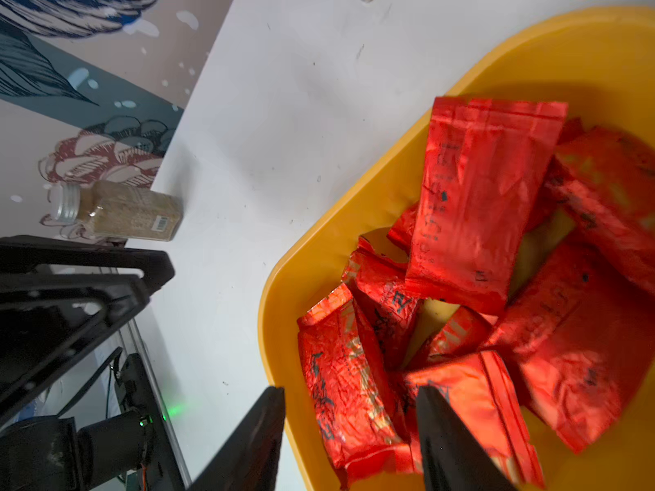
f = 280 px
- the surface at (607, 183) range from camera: 106 millimetres
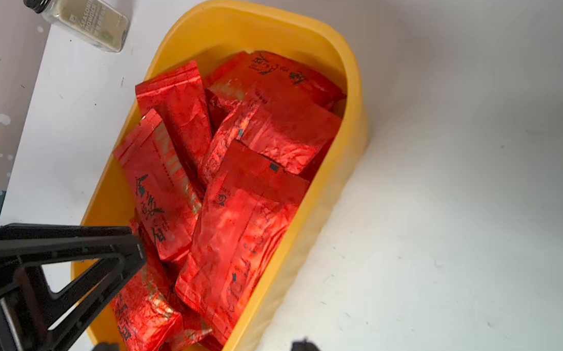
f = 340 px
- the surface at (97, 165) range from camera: 365 millimetres
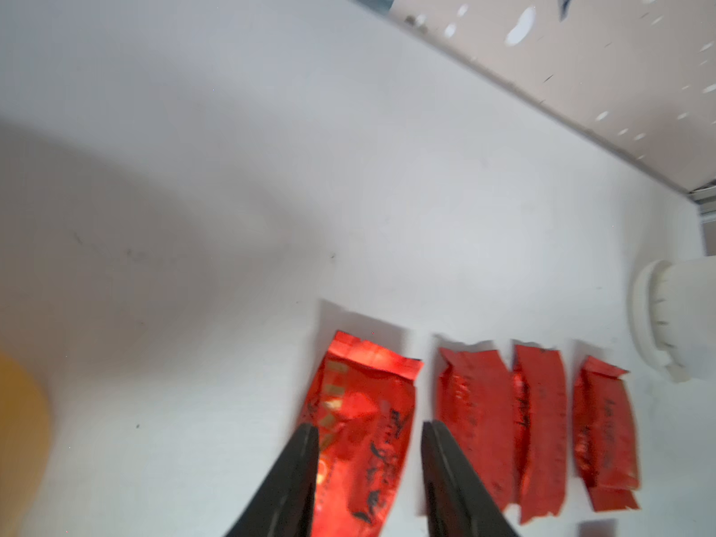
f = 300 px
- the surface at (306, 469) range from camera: 80 millimetres
